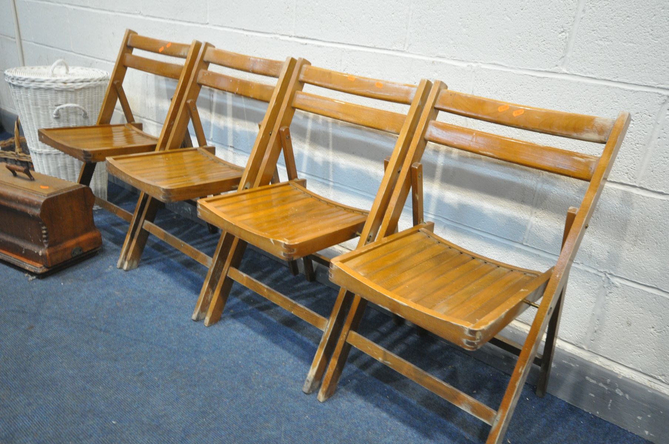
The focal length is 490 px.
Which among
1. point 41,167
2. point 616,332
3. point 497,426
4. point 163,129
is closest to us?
point 497,426

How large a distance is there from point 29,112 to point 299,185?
4.92 feet

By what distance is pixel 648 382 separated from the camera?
1.46 metres

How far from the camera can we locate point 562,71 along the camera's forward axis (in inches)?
55.9

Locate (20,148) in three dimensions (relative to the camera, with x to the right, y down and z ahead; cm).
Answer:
(-183, -43, 287)

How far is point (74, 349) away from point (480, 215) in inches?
55.2

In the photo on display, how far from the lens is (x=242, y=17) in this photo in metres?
2.16

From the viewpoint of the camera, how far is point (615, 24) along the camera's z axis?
1314 millimetres

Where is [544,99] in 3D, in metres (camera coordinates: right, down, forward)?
(0.62, -0.36, 1.46)

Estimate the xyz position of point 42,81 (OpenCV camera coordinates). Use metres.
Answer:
(-1.36, -0.65, 2.30)

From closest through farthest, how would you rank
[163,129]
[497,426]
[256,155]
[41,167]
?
[497,426] → [256,155] → [163,129] → [41,167]

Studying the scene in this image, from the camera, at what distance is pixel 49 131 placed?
2178mm

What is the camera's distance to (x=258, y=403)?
4.71 feet

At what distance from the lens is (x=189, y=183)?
170 cm

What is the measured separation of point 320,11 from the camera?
75.1 inches

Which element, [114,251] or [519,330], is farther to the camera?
[114,251]

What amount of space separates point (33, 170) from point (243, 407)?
1.76m

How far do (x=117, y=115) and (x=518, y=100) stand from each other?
2.44 metres

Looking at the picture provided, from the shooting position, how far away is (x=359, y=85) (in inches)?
62.4

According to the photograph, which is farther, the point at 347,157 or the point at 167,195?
the point at 347,157

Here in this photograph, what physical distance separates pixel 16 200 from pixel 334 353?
137cm

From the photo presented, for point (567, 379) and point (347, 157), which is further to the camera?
point (347, 157)

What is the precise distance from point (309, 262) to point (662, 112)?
132 cm
